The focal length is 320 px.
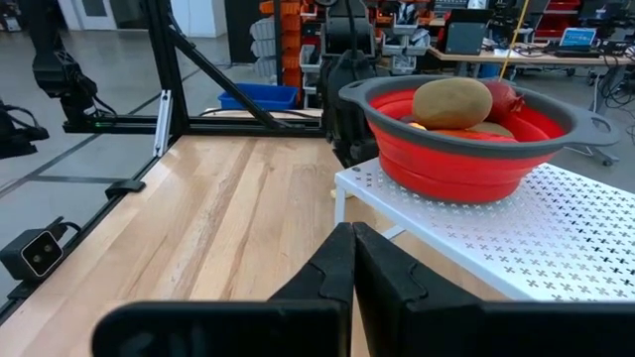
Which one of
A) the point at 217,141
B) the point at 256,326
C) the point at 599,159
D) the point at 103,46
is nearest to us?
the point at 256,326

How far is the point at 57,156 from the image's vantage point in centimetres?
240.9

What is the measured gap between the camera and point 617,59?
81.56 inches

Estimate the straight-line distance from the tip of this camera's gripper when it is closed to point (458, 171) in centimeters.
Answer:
18.3

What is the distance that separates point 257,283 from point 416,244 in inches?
8.87

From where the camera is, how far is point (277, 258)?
42.8 cm

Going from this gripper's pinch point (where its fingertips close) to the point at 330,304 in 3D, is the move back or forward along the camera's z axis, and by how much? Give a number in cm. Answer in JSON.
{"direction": "back", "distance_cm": 7.4}

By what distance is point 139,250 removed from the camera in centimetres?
43.3

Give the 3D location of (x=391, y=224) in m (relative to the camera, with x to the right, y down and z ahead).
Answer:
(0.110, 0.068, 0.488)

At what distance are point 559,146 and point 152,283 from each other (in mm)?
438

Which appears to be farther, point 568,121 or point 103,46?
point 103,46

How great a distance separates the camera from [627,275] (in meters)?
0.231

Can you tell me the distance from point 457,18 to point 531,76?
3273 millimetres

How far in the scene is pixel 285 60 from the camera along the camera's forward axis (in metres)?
2.651

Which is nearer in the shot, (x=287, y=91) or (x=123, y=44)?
(x=287, y=91)

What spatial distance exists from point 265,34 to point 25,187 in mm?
1980

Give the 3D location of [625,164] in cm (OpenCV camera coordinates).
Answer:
(238.4, -12.3, 245.8)

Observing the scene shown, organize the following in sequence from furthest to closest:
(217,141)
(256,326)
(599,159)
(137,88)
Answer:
(137,88), (599,159), (217,141), (256,326)

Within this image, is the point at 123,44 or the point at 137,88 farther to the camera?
the point at 123,44

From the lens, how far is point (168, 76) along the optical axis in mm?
681

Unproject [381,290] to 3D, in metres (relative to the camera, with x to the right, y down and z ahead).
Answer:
(0.014, 0.024, 0.069)

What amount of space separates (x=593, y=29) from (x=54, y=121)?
4469 millimetres

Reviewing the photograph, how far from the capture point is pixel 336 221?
1.234ft

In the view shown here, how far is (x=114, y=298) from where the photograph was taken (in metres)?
0.367

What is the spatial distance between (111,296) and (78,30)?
7033 millimetres

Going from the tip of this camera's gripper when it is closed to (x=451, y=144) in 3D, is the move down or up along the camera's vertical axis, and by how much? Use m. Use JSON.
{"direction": "up", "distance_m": 0.045}

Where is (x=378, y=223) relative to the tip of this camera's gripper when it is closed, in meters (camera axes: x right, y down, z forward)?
(0.081, 0.048, 0.381)
